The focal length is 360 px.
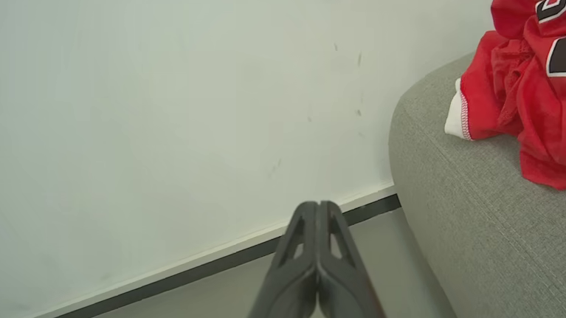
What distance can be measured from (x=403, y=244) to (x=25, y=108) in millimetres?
721

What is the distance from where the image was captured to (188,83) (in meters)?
0.650

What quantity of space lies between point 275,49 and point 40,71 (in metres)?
0.384

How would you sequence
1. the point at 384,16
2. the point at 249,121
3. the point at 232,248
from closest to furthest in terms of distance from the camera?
the point at 384,16, the point at 249,121, the point at 232,248

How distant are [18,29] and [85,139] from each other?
7.51 inches

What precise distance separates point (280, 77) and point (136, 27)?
9.05 inches

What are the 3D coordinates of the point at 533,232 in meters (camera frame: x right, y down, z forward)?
(0.181, 0.052, 0.235)

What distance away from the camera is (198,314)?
77.2 centimetres

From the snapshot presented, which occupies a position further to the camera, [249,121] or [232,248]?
[232,248]

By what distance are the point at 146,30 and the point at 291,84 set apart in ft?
0.778

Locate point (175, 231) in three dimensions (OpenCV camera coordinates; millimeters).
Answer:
(-230, 156, 796)

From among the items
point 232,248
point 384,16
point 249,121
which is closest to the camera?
point 384,16

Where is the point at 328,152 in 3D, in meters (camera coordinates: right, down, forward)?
(0.088, -0.014, 0.702)

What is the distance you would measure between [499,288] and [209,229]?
2.075ft

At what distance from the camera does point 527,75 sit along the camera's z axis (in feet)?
0.823

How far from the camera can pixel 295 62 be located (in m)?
0.627

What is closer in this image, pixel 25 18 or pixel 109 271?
pixel 25 18

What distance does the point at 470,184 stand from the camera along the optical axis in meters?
0.309

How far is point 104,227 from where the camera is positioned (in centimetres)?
79.2

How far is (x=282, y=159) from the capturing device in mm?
710

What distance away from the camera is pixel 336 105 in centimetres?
65.8

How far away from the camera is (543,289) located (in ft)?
0.694

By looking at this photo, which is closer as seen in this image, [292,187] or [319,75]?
[319,75]
